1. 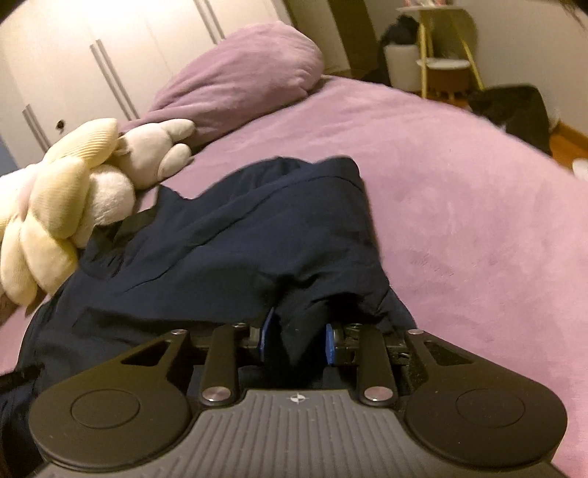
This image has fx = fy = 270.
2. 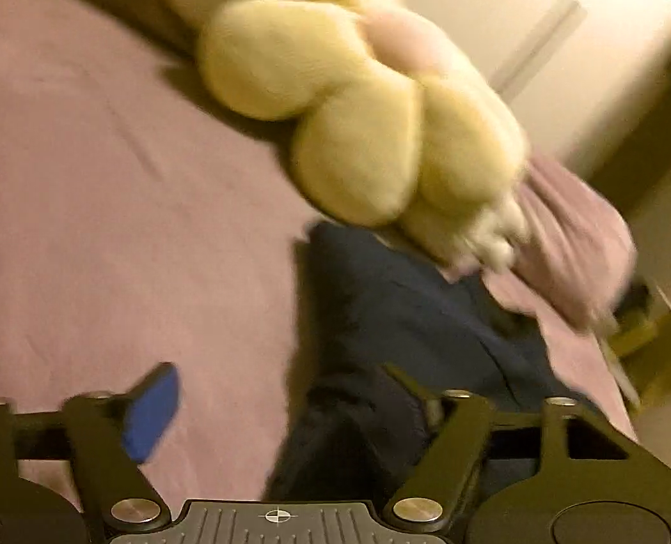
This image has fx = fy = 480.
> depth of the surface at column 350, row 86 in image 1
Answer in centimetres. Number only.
53.7
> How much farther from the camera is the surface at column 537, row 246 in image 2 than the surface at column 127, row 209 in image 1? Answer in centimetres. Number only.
42.9
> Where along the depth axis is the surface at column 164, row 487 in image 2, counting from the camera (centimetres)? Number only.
20.2
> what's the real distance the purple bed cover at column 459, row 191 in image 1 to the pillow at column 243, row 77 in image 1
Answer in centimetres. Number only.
53.2
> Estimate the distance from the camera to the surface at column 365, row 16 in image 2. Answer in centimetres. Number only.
56.9
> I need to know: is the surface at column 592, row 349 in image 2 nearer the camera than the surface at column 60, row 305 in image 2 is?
no
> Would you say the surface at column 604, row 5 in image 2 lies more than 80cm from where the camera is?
yes
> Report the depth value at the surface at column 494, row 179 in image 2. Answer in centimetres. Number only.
56.7
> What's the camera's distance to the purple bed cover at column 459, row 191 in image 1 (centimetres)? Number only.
20.4
